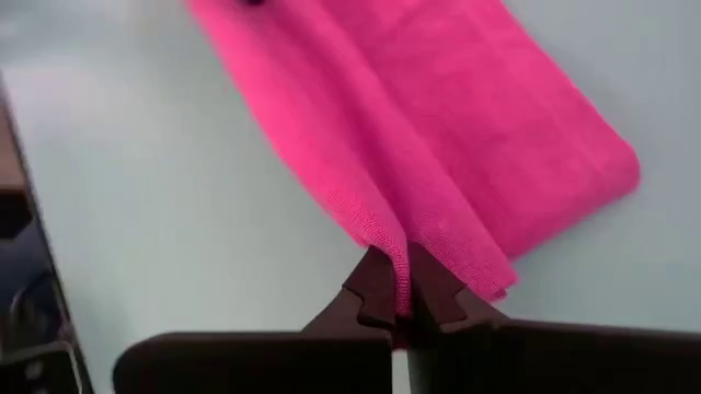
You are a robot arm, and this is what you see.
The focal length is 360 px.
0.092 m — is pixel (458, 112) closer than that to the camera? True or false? False.
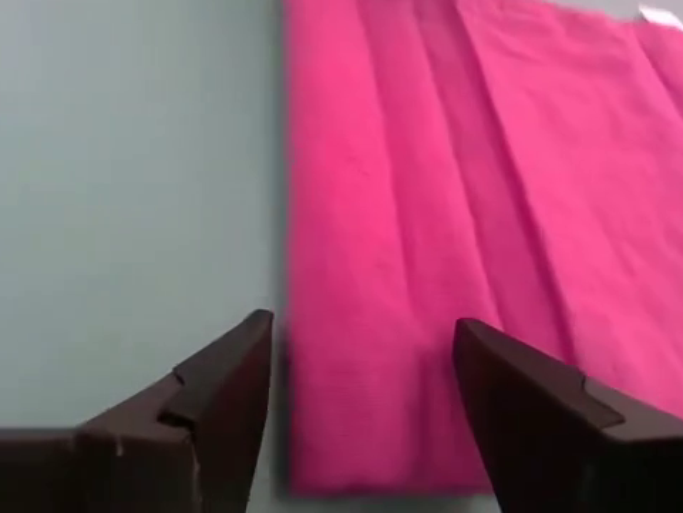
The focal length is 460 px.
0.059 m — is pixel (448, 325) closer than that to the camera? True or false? False.
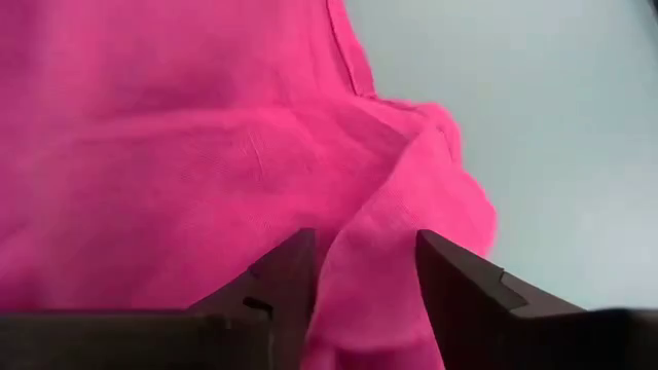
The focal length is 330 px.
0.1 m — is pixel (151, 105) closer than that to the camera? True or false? False.
